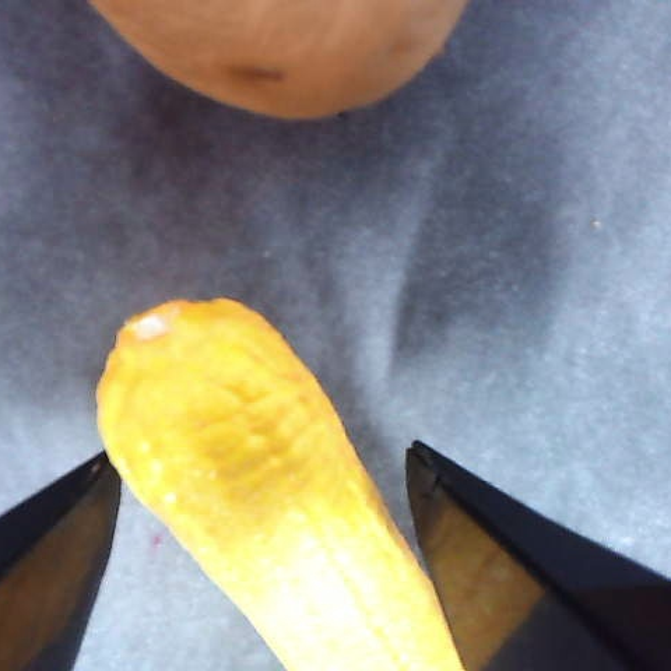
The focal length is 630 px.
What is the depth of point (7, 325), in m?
0.139
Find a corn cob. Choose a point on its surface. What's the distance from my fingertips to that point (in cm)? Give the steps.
Where the fingertips would meet: at (264, 464), depth ~ 13.3 cm
Corn cob: at (255, 475), depth ~ 11.6 cm
Forward = object depth - fingertip depth = 11.6 - 13.3 = -1.7 cm
Right of the fingertips ~ -0.2 cm
Down from the fingertips ~ -0.1 cm
Distance = sqrt(forward**2 + right**2 + down**2) = sqrt((-1.7)**2 + (-0.2)**2 + (-0.1)**2) = 1.7 cm
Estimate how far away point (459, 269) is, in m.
0.158
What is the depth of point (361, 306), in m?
0.155
